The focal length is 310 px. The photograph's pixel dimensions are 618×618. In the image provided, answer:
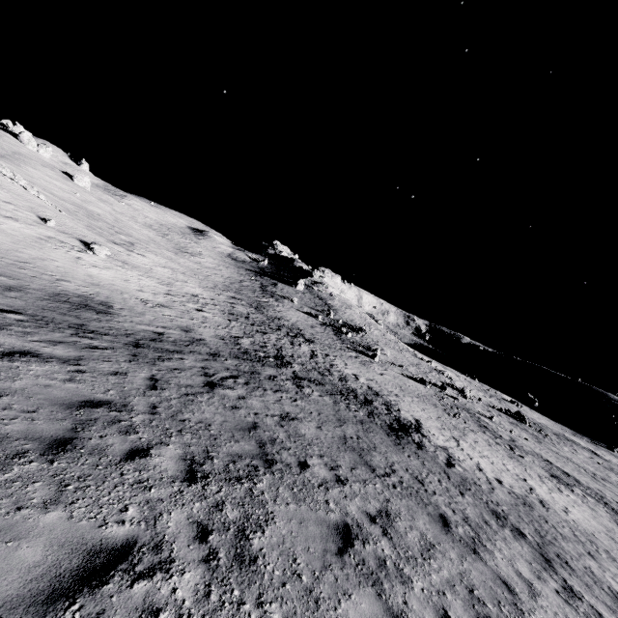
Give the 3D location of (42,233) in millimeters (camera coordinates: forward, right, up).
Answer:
(21672, -18726, 5316)

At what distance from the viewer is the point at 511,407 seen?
69.2m

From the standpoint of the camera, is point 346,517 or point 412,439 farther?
point 412,439

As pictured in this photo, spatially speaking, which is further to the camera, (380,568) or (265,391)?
(265,391)

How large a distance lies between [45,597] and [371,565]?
468cm

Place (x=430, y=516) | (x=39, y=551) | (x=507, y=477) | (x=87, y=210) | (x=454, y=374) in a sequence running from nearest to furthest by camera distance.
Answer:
(x=39, y=551)
(x=430, y=516)
(x=507, y=477)
(x=87, y=210)
(x=454, y=374)

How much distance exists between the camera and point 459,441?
21203 millimetres

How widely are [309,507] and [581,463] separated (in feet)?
164

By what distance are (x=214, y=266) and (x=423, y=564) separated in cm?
6905

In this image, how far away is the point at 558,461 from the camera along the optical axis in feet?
106

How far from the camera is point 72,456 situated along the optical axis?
482 centimetres

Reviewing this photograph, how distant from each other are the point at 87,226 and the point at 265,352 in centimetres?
2492

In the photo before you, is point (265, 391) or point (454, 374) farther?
point (454, 374)

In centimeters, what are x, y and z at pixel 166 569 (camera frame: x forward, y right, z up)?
(366, -169, -309)

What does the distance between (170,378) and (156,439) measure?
14.1 feet

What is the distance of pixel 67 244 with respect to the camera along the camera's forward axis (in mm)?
22766

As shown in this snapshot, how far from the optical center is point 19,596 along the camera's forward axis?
276 cm

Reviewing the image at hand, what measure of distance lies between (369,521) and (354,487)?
1.35 meters

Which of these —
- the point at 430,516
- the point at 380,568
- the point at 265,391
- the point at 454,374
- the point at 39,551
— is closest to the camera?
the point at 39,551

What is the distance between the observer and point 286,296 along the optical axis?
6912cm

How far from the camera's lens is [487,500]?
12023 millimetres

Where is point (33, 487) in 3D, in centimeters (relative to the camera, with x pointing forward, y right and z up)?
(394, -351, -227)

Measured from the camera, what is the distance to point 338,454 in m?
9.88
